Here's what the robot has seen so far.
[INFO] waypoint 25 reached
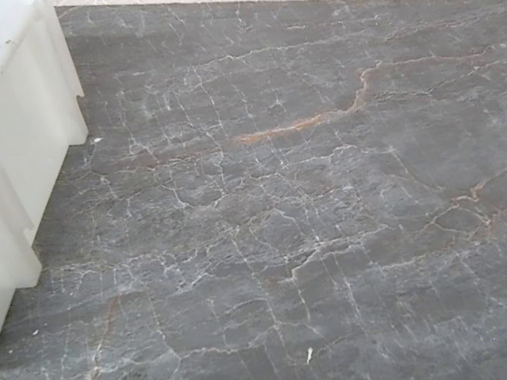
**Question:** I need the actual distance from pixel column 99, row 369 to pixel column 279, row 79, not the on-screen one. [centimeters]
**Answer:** 20.1

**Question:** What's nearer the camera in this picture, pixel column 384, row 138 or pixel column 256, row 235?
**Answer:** pixel column 256, row 235

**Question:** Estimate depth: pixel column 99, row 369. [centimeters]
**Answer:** 20.2

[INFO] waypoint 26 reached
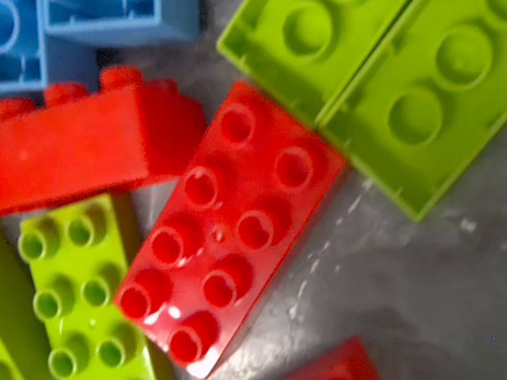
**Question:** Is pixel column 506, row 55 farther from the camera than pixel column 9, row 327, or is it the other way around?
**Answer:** pixel column 9, row 327

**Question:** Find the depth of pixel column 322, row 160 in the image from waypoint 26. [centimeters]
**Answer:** 11.0

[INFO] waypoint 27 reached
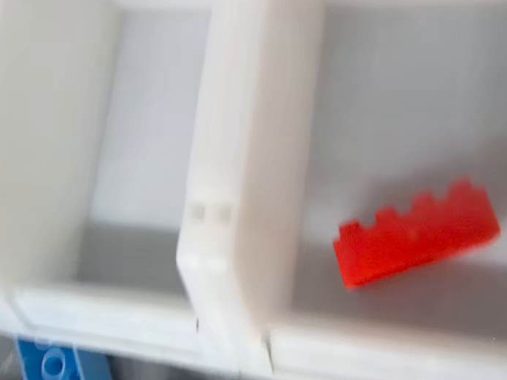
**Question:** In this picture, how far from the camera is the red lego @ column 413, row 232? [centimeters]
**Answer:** 18.3

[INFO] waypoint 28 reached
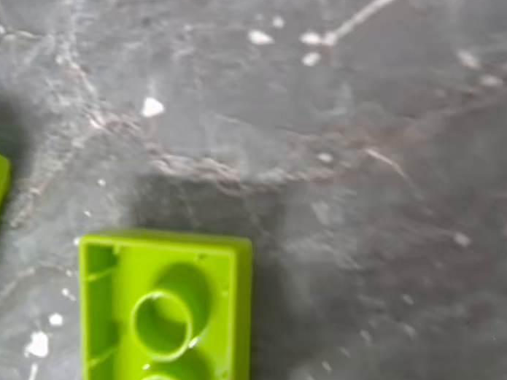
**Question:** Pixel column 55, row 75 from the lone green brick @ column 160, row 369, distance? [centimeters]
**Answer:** 6.2

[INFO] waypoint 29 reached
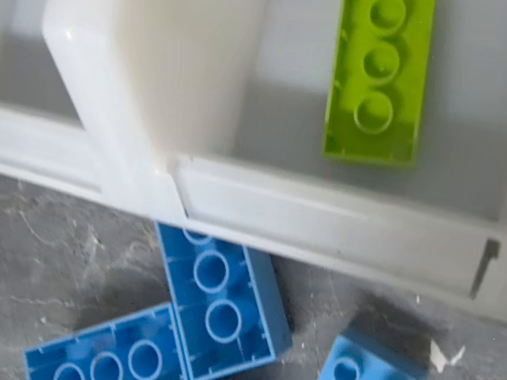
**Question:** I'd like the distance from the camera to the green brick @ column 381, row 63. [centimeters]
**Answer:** 16.0

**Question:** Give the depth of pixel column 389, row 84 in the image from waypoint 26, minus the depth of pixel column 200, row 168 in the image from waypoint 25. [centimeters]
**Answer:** -16.1

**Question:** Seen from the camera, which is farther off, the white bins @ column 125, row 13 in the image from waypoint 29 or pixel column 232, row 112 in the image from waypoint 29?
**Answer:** pixel column 232, row 112 in the image from waypoint 29

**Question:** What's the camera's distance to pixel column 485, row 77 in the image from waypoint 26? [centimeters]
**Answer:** 10.4

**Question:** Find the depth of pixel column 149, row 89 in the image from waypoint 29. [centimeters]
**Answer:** 13.6

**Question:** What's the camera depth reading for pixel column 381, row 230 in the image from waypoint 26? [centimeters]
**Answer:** 12.5

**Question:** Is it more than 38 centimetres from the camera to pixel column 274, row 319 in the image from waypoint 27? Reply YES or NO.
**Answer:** NO

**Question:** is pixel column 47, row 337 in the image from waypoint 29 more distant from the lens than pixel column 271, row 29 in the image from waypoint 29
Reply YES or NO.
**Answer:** YES

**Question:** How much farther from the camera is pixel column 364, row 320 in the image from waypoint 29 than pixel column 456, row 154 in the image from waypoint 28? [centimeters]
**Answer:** 8.3

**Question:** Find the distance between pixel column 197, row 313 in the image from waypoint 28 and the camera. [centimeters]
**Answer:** 9.6

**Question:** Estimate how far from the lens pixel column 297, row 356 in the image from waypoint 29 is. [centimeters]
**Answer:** 17.9

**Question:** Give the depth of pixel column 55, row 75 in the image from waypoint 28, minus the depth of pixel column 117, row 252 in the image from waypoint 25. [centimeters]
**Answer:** -12.5

